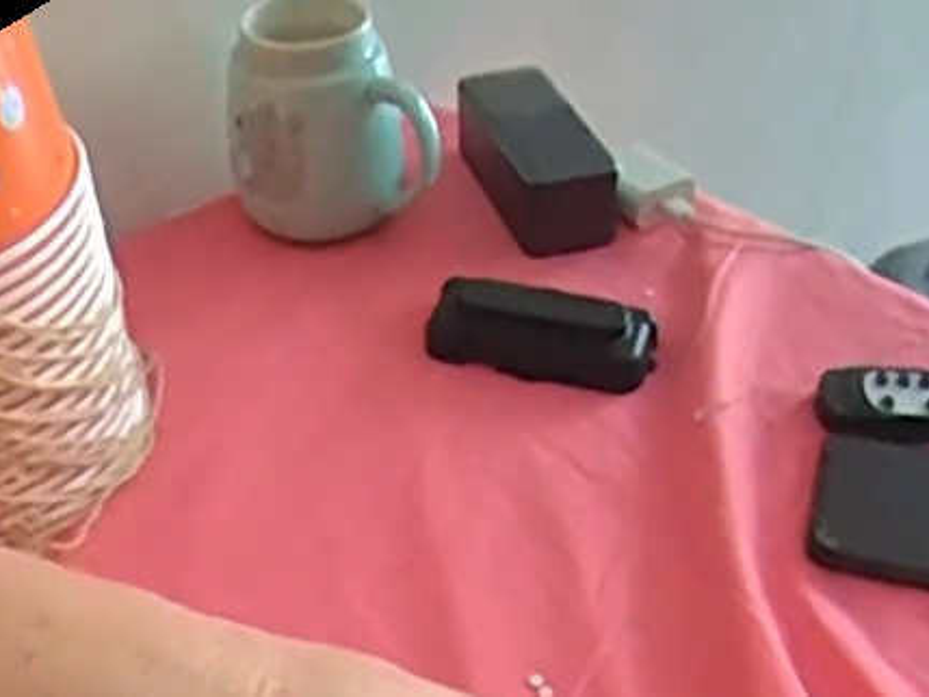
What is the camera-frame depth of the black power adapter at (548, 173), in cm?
73.5
